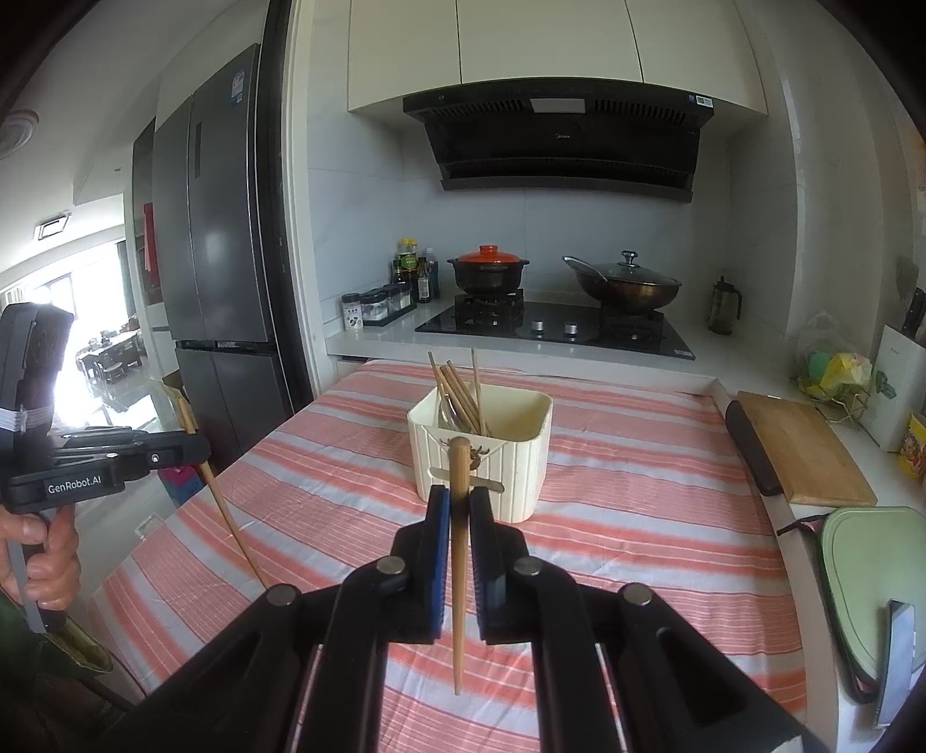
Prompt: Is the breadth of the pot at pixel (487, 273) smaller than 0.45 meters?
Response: Yes.

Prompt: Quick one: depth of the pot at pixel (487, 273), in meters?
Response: 0.983

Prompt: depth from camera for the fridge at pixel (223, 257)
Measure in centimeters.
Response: 92.1

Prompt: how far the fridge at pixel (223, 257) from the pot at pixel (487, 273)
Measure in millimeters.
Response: 868

